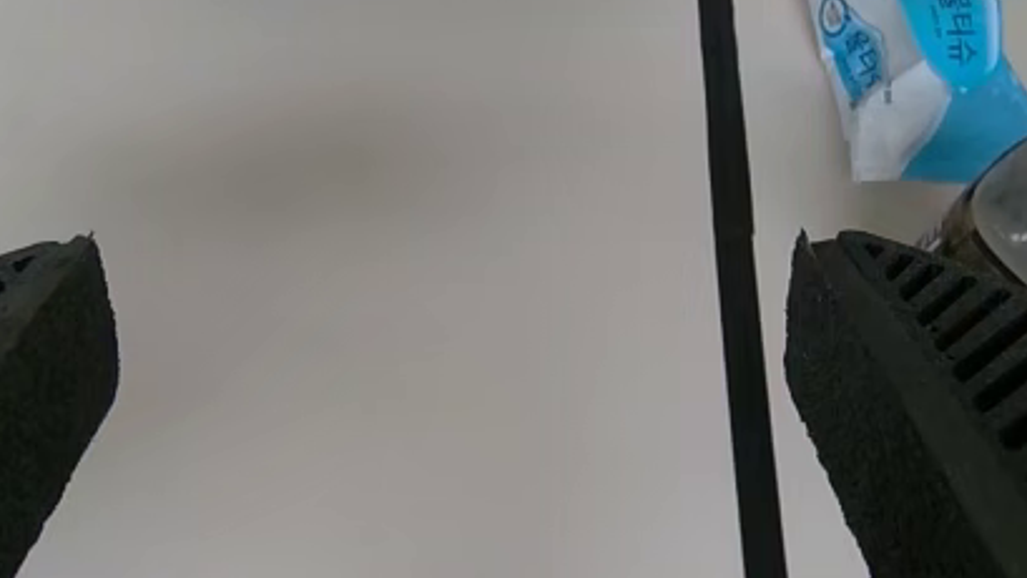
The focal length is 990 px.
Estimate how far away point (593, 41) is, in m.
0.518
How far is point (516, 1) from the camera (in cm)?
52.8
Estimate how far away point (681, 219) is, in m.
0.476
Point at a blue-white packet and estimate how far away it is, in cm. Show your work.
Location: (935, 101)
Edges: (830, 77), (1000, 33)
Apparent size = sqrt((1000 - 830)^2 + (77 - 33)^2) = 176 px
Physical size ≈ 7.9 cm
Depth = focal length * physical size / apparent size = 990 * 7.9 / 176 = 44.4 cm
